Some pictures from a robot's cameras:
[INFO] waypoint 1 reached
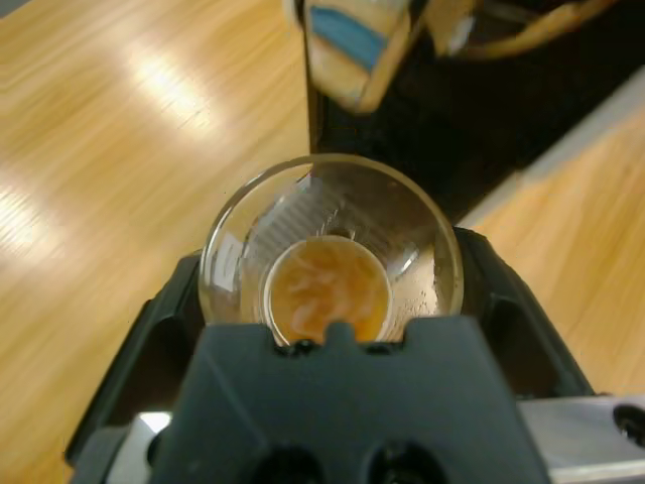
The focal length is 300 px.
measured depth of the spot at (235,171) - 21 cm
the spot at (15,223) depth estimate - 19 cm
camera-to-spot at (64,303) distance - 18 cm
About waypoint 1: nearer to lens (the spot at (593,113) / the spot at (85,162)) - The spot at (593,113)
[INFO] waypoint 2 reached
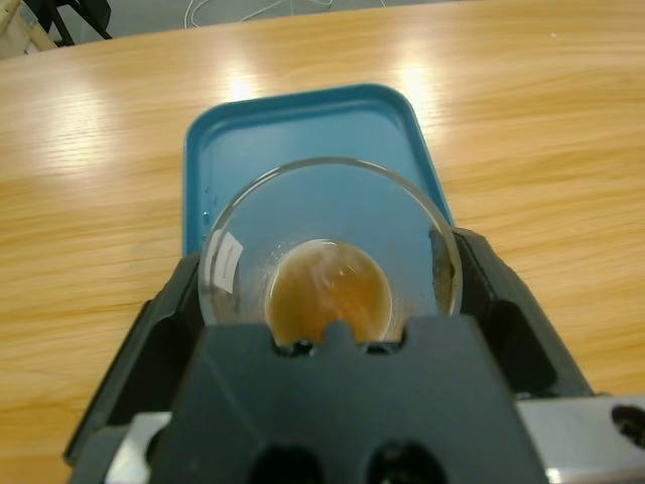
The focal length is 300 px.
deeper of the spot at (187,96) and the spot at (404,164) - The spot at (187,96)
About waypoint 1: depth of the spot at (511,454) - 4 cm
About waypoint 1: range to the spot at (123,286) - 18 cm
